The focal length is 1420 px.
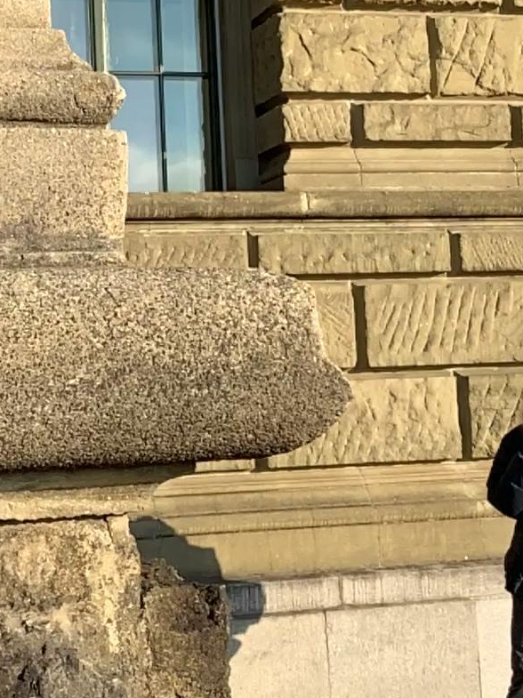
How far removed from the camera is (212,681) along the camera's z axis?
1.19m

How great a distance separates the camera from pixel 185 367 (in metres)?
1.00

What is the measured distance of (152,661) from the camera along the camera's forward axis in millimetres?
1170

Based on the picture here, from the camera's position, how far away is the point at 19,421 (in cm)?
99

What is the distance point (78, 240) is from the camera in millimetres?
1126

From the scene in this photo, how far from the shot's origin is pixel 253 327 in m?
1.02
